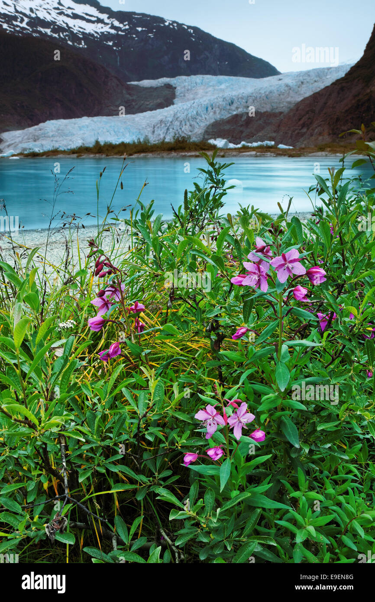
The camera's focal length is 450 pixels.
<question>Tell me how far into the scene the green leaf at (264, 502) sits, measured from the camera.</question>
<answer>About 62 cm.</answer>
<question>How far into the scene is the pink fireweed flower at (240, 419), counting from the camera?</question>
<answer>About 62 cm.</answer>
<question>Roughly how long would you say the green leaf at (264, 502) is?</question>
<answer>About 6 cm.</answer>
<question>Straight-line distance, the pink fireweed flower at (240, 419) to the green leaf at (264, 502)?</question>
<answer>About 12 cm.</answer>
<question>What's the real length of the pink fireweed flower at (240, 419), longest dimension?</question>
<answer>About 5 cm.</answer>
